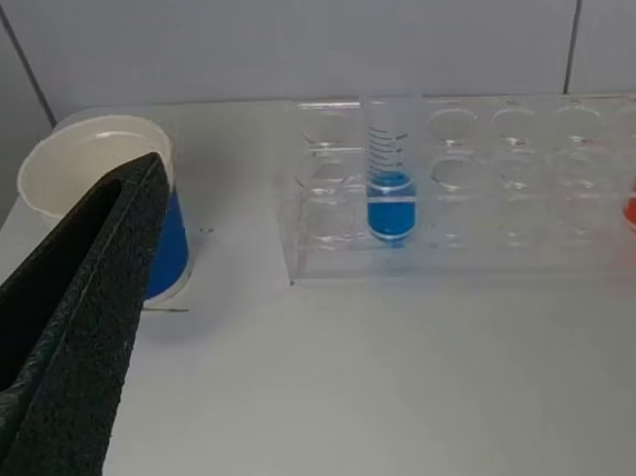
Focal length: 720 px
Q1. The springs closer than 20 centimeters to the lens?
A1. I can't see the springs here.

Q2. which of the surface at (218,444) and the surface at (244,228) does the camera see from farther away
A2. The surface at (244,228)

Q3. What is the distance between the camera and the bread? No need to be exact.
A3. The camera can't see the bread from here.

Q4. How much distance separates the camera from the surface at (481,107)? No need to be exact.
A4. 52 centimeters

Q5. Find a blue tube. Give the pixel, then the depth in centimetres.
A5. (391,211), 40 centimeters

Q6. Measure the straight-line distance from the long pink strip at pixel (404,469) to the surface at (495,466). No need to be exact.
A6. This image doesn't seem to have a long pink strip in it.

